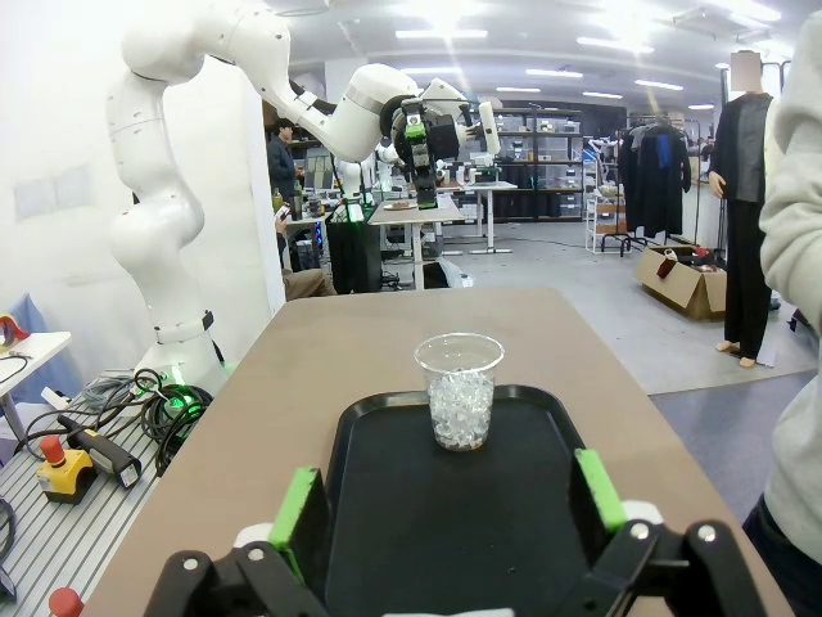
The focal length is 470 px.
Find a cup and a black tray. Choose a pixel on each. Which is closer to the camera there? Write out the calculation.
Cup: at (457, 360), depth ≈ 47.8 cm
Black tray: at (443, 532), depth ≈ 36.8 cm
Comparison: 36.8 < 47.8
Closer to the camera: black tray
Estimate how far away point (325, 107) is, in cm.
74.3
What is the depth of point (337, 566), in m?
0.34
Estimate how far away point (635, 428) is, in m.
0.46
